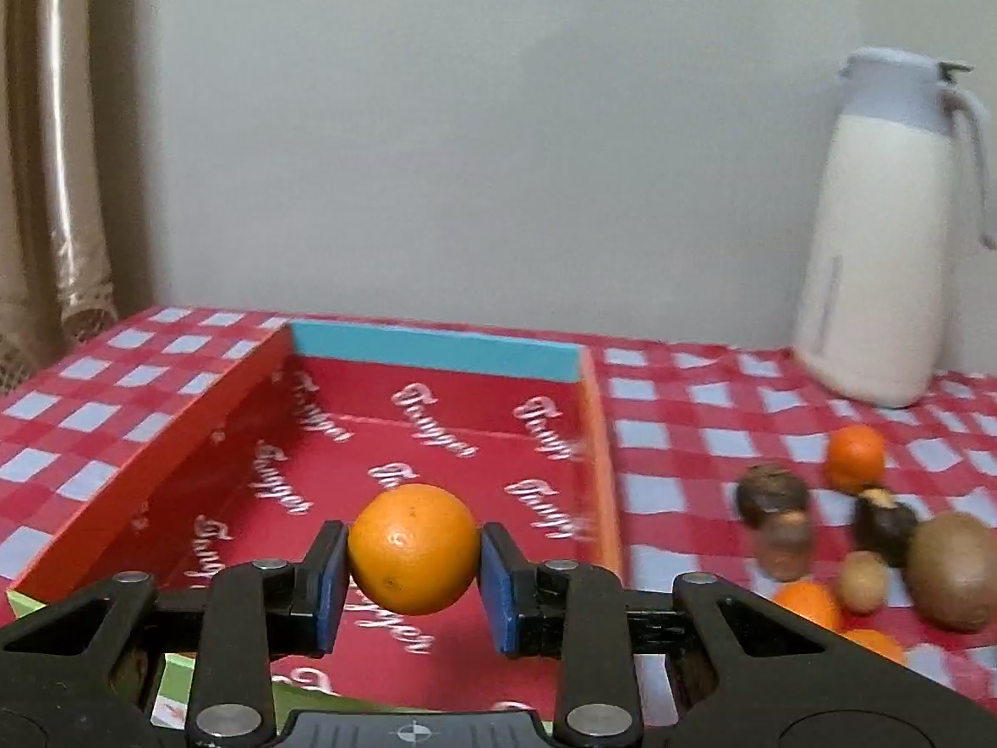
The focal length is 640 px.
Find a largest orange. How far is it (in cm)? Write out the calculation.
Location: (416, 540)
Opposite edges: (413, 483), (413, 614)
Size in pixels = 614 − 483 = 131 px
Physical size ≈ 2.9 cm
Depth = focal length × physical size ÷ size in pixels = 640 × 2.9 ÷ 131 = 14.2 cm
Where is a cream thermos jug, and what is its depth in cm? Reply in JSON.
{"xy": [872, 307], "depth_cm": 36.7}
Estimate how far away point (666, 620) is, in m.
0.089
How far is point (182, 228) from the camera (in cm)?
60.2
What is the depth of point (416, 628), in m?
0.222
